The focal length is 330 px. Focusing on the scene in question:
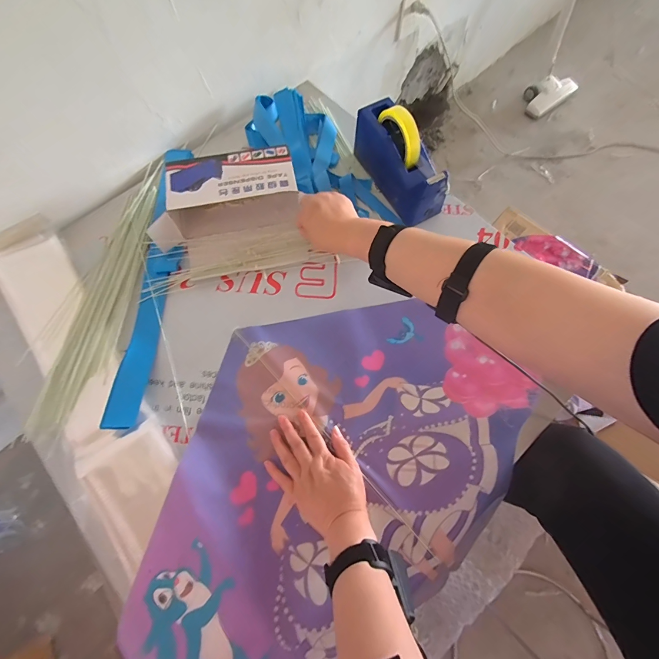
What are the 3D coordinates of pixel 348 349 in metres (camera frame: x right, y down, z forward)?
(0.029, 0.031, 0.520)

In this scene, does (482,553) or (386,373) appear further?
(482,553)

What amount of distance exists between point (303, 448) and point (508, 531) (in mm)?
663

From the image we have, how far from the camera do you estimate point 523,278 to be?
0.953 ft

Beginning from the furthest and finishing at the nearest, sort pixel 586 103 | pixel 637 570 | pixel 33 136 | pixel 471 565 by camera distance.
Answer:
1. pixel 586 103
2. pixel 471 565
3. pixel 33 136
4. pixel 637 570

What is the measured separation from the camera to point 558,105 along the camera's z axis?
1201 millimetres

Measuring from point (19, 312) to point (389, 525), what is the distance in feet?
2.10

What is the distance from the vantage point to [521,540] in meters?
0.79

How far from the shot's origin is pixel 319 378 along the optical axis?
20.23 inches

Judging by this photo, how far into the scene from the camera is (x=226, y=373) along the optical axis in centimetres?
51.8

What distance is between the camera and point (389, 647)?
10.41 inches

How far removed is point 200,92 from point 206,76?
0.03m

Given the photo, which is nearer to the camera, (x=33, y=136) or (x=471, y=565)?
(x=33, y=136)

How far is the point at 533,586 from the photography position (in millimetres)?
780

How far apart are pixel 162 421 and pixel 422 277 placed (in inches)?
16.23

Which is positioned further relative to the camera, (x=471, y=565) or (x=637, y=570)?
(x=471, y=565)

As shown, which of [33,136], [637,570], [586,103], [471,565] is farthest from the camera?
[586,103]

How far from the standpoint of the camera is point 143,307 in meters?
0.55

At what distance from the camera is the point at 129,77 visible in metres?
0.53

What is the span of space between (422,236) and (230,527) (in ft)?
1.43

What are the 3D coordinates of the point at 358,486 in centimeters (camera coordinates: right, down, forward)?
(3.8, 20.4, 43.2)

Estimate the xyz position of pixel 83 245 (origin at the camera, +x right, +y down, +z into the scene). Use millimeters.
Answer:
(-432, -147, 586)

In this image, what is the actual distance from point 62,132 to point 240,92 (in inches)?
13.29
